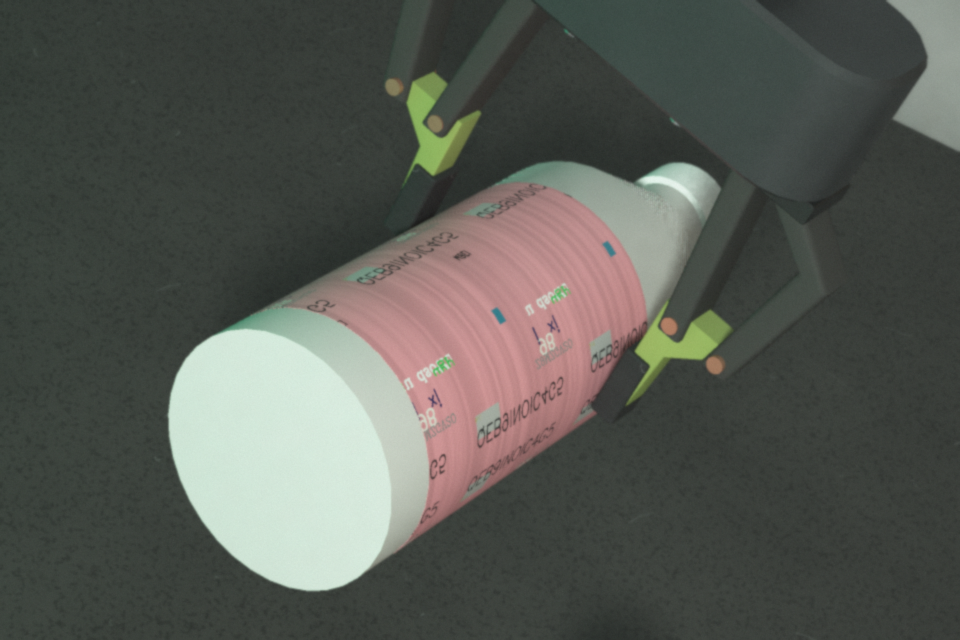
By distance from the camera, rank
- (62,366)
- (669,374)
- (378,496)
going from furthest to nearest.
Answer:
(669,374)
(62,366)
(378,496)

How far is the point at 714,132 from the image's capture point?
2.056 feet

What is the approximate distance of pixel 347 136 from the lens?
958mm

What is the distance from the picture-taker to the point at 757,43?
612mm

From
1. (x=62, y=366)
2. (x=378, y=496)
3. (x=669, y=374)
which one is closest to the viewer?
(x=378, y=496)

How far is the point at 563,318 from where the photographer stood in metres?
0.676

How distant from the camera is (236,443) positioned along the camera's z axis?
0.644 m

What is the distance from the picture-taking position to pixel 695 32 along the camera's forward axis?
0.620 m

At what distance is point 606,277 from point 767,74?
97 mm

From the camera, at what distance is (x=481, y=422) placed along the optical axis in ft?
2.125

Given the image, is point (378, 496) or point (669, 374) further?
point (669, 374)

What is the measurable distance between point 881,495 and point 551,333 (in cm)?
28.0

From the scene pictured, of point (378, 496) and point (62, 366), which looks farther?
point (62, 366)

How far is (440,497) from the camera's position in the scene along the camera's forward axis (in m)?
0.642

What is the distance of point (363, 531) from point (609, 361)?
9.6cm

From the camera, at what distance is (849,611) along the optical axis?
0.873 meters

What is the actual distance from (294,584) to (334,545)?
19 mm

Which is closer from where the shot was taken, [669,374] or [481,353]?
[481,353]

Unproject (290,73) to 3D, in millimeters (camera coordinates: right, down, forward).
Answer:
(-68, -88, 972)

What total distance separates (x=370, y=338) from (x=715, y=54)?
0.103 m

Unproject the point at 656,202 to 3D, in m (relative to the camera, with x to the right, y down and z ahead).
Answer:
(0.048, -0.032, 0.736)

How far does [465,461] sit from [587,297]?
0.064 meters

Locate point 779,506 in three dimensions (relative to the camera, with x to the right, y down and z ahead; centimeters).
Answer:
(9.9, 6.2, 89.7)
